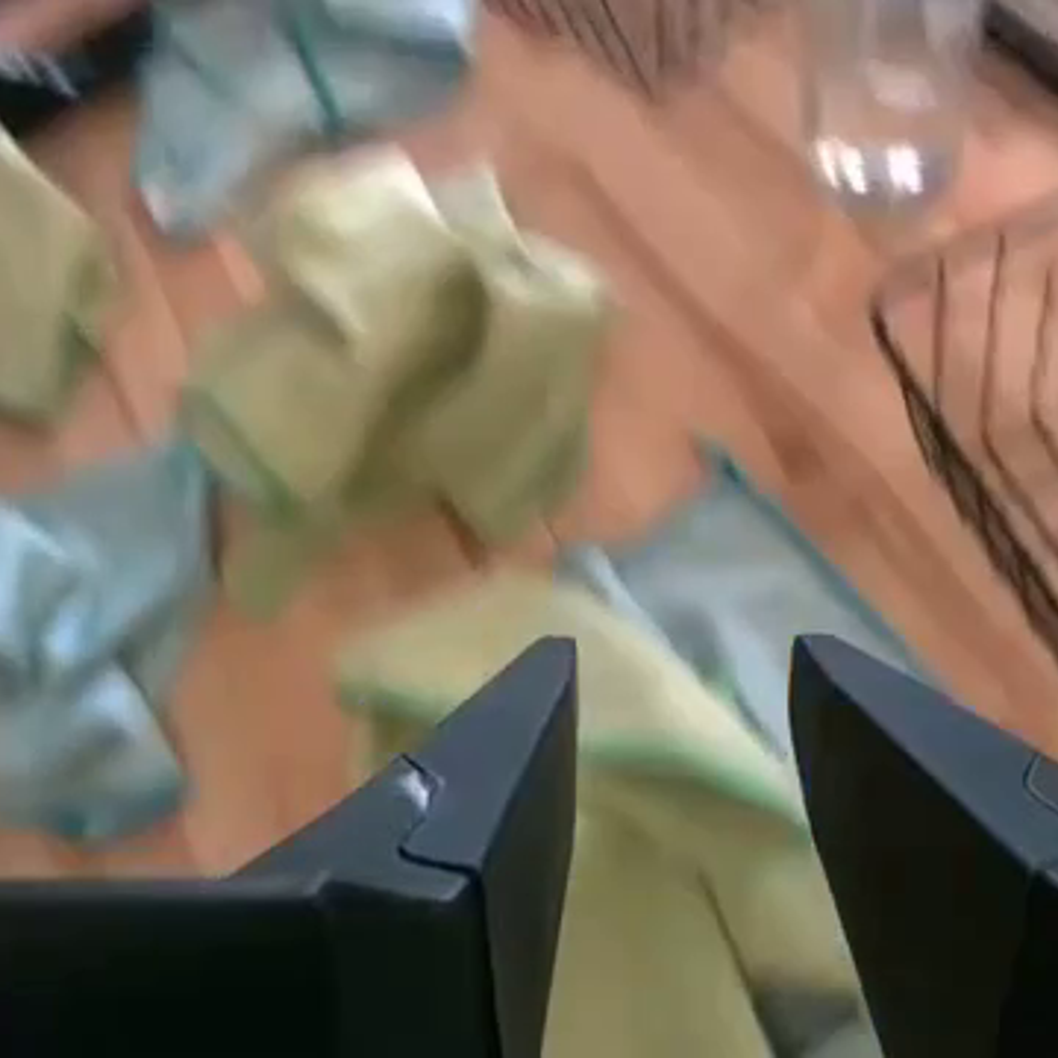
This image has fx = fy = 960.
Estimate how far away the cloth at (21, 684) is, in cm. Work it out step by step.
True size: about 16.3 cm
Opposite edges: (4, 818), (46, 494)
Apparent size = sqrt((46 - 4)^2 + (818 - 494)^2) = 327 px
Distance = focal length * true size / apparent size = 960 * 16.3 / 327 = 47.9 cm
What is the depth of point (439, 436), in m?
0.448
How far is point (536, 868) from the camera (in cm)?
7.4
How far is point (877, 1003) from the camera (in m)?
0.085
